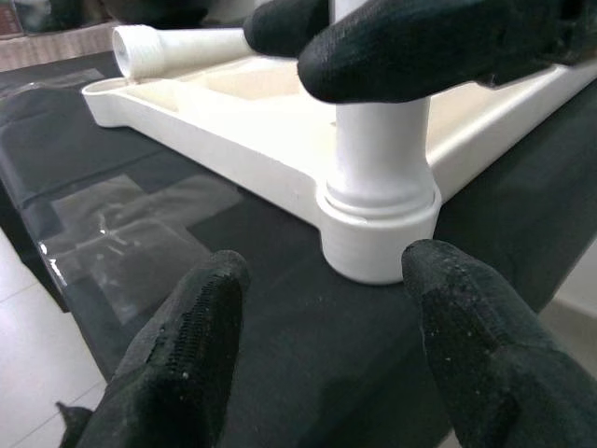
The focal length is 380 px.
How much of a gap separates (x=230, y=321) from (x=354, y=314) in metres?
0.096

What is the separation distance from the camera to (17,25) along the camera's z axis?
3.523ft

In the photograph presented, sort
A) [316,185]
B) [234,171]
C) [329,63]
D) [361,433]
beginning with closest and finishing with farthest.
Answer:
[329,63] < [361,433] < [316,185] < [234,171]

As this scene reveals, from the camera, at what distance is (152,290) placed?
7.37 inches

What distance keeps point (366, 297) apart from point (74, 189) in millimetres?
230

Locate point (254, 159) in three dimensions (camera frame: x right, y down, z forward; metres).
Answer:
(-0.028, -0.037, 0.222)

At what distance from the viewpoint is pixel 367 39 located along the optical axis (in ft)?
0.263

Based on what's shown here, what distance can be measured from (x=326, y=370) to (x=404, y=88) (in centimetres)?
10.6

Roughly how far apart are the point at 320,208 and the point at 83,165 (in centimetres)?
23.3

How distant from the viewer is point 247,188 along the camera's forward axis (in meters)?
0.243

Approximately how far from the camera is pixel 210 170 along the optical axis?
0.919 ft

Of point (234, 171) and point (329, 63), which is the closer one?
point (329, 63)

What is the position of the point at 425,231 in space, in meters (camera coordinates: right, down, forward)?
(0.053, 0.003, 0.163)

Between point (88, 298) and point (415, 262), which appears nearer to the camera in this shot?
point (415, 262)

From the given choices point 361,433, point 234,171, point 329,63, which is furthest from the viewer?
point 234,171

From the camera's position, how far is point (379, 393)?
0.138 metres

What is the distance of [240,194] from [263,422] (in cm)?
15.1

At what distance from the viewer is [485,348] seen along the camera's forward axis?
62 mm

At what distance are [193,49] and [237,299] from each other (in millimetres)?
356

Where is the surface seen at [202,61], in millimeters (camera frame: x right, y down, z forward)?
(-100, -163, 382)

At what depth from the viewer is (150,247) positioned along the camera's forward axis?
0.216 meters

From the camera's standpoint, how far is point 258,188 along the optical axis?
0.233 meters

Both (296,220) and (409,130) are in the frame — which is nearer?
(409,130)
